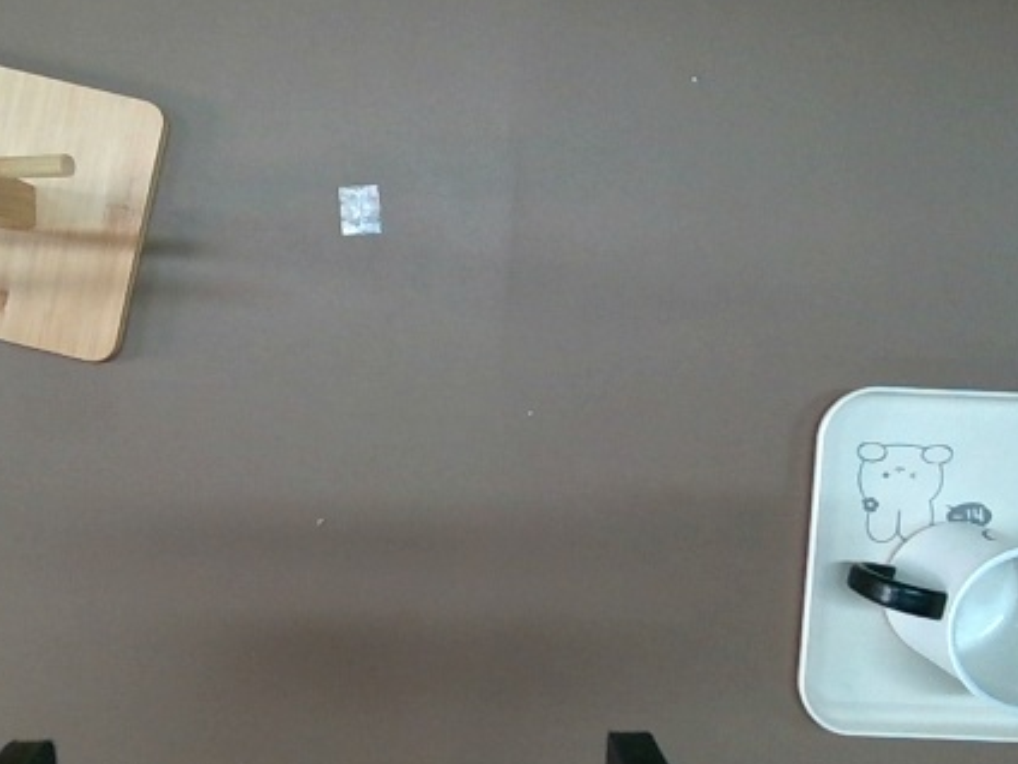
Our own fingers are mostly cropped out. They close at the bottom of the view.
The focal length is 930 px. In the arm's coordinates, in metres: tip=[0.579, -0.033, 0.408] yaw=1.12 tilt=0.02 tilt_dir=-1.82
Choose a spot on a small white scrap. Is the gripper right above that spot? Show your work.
Small white scrap: at (358, 207)
Where the gripper would land: (394, 445)
Gap right in the image ~ -0.020 m
Gap up in the image ~ 0.146 m
Image right, in the arm's axes = (cos(yaw), sin(yaw)) = (cos(1.12), sin(1.12)) = (0.436, 0.900)
Image up, in the arm's axes = (-sin(yaw), cos(yaw)) = (-0.900, 0.436)
Move = gap right * image right + gap up * image up = -0.020 * (0.436, 0.900) + 0.146 * (-0.900, 0.436) = (-0.140, 0.046) m
New position = tip + move = (0.579, -0.033) + (-0.140, 0.046) = (0.439, 0.013) m
Length of the move = sqrt((-0.140)**2 + 0.046**2) = 0.147 m
Lined up (within 0.02 m)? 0.147 >= 0.02, so no
